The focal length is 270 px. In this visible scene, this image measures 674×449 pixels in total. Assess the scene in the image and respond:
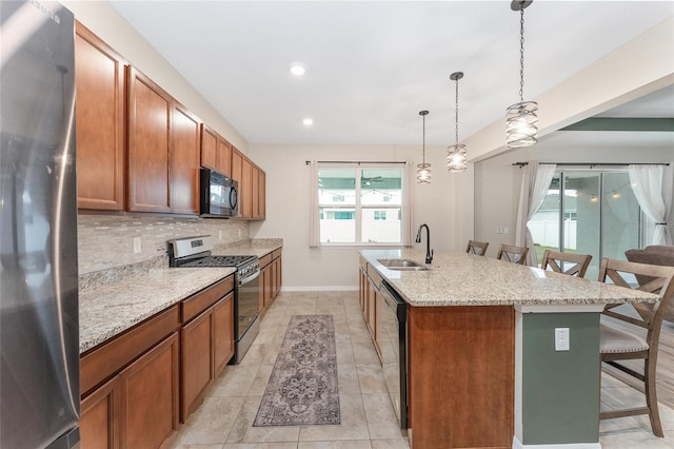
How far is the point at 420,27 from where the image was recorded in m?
2.03

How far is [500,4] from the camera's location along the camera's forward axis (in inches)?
71.8

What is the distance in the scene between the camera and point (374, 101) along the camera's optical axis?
3.28 m

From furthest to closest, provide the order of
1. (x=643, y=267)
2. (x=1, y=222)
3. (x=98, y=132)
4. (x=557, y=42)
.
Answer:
(x=557, y=42)
(x=643, y=267)
(x=98, y=132)
(x=1, y=222)

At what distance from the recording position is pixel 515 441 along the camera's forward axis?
59.5 inches

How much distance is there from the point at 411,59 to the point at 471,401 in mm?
2633

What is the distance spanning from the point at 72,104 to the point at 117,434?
129 cm

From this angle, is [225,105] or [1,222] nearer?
[1,222]

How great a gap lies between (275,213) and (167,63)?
2.89 m

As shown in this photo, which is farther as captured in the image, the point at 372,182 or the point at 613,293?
the point at 372,182

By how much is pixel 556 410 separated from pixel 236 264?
8.23 ft

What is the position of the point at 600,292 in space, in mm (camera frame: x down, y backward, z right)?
(389, -1546, 1510)

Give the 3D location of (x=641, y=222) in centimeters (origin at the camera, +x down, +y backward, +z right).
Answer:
(-3, -528, 596)

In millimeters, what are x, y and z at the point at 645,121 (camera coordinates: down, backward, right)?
(-1498, -3939, 4494)

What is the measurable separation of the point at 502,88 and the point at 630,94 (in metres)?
1.02

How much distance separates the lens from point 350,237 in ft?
17.0

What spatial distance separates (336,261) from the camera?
5051 mm

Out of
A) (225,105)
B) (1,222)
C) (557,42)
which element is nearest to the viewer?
(1,222)

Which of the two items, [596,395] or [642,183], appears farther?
[642,183]

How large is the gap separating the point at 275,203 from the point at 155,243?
2.77 m

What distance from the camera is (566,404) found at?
4.92 ft

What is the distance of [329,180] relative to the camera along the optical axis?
5.16 meters

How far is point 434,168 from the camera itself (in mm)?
5109
